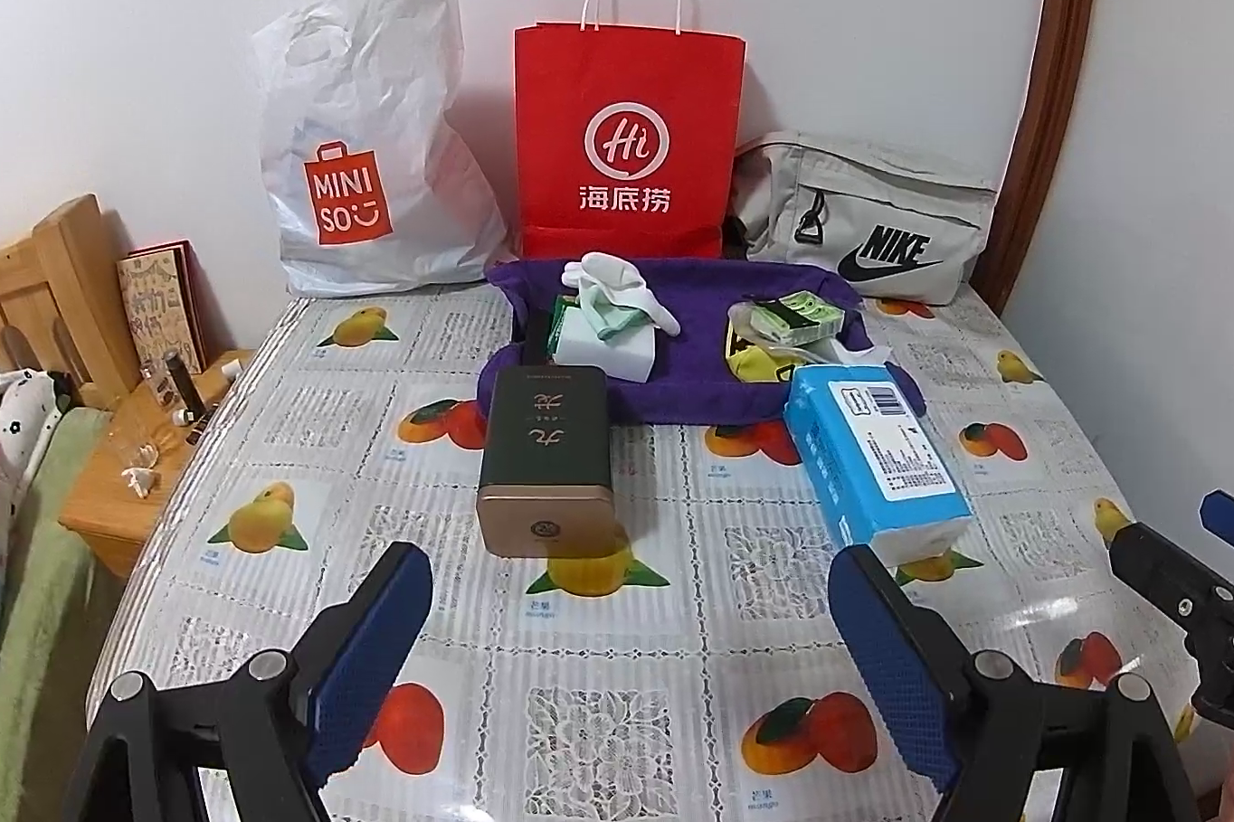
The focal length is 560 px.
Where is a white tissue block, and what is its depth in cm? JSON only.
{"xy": [627, 356], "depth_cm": 45.6}
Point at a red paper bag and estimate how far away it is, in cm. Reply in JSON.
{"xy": [627, 116], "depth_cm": 50.5}
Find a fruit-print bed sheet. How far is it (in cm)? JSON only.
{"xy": [651, 736], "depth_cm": 26.3}
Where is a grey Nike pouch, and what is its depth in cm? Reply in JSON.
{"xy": [898, 222], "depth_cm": 57.1}
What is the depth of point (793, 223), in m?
0.593
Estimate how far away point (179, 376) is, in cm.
58.1
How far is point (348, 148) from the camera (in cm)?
42.2
